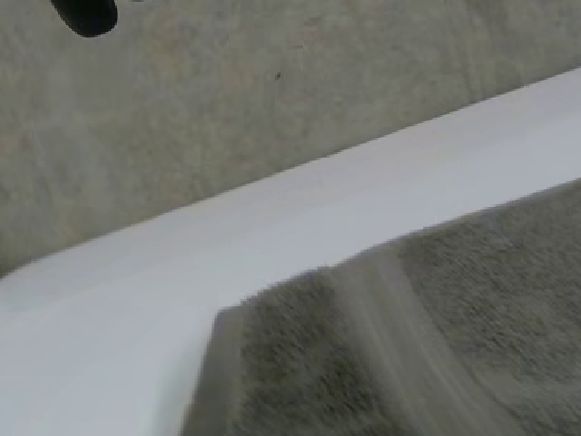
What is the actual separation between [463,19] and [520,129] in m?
0.161

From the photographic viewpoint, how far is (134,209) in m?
0.660

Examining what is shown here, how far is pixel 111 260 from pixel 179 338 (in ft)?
0.692

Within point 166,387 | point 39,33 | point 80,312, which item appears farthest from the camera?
point 39,33

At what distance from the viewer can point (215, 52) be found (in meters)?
0.620

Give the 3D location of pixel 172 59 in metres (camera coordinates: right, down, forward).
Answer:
(-0.120, -0.163, 0.618)

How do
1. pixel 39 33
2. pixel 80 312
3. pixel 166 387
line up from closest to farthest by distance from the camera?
pixel 166 387, pixel 80 312, pixel 39 33

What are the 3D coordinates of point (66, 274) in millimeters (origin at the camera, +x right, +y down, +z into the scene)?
(-209, 52, 584)

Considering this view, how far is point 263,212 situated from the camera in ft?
1.873

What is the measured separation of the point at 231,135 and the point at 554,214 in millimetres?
359

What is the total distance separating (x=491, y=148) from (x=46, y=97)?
0.438m

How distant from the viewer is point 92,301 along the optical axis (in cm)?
49.4

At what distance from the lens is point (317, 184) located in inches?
23.30

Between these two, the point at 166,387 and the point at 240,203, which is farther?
the point at 240,203

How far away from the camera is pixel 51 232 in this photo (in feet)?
2.158

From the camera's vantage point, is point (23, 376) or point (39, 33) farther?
point (39, 33)

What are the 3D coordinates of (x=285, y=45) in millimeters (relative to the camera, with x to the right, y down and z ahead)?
(-5, -181, 626)

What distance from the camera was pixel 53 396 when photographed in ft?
1.225

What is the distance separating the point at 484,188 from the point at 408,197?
0.210ft

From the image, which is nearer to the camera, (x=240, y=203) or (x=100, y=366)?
(x=100, y=366)

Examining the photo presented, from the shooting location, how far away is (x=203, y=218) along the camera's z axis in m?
0.605

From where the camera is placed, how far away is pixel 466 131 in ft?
1.953

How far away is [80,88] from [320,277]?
350 millimetres
